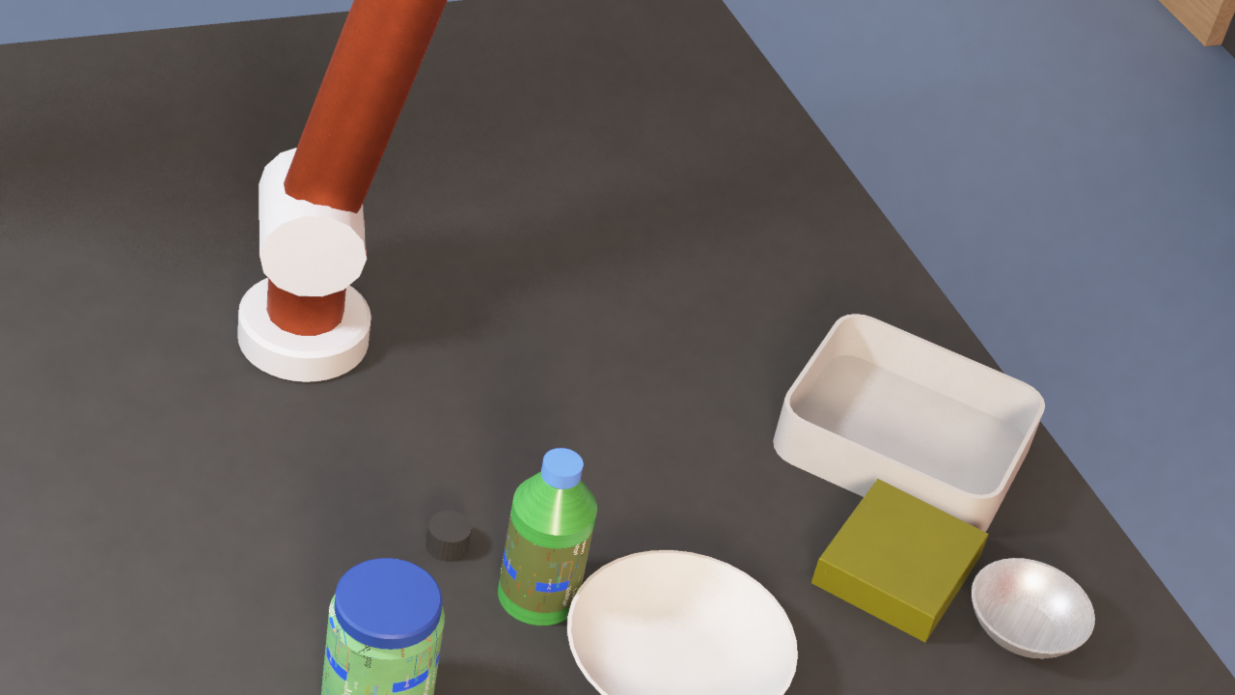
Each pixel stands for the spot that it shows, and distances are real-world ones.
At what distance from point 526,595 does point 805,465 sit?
315 millimetres

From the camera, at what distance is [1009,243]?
3.186m

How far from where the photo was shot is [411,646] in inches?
58.85

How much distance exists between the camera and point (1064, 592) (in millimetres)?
1746

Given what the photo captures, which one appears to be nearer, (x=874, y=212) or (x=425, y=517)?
(x=425, y=517)

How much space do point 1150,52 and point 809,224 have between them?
1762 millimetres

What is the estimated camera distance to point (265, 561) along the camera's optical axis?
1.668 meters

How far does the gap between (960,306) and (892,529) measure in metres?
1.343

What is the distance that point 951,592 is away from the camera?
5.629 ft

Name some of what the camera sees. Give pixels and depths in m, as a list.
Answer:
- jar [384, 631]: 1.481 m
- bottle [547, 542]: 1.599 m

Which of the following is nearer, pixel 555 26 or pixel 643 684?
pixel 643 684

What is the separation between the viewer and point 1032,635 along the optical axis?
172.7 centimetres

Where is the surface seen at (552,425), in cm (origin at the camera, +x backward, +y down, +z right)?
(-183.2, 6.7, -5.6)

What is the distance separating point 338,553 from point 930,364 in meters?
0.576

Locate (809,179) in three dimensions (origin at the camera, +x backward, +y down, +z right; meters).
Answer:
(-2.158, -0.171, 0.195)

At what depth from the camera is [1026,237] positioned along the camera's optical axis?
126.13 inches

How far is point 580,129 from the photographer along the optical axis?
2162 millimetres

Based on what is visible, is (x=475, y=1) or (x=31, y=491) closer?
(x=31, y=491)
